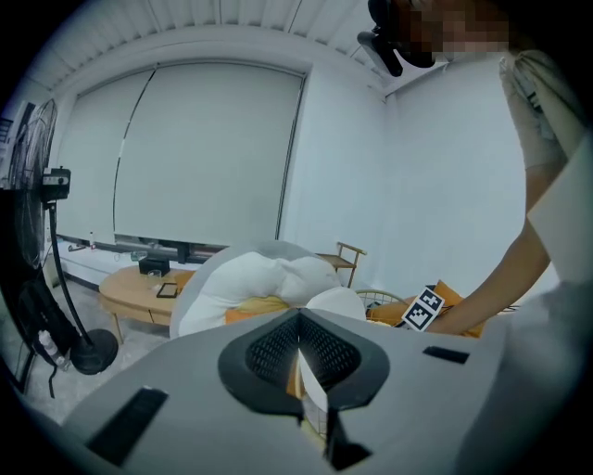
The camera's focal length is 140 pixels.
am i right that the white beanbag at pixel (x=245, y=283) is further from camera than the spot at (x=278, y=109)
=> No.
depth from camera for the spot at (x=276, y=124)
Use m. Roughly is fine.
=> 1.11
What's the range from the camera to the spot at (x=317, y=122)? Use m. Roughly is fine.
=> 1.04
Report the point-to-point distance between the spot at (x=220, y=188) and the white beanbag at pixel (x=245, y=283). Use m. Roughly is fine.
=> 0.97
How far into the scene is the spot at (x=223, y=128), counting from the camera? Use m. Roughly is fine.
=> 0.98
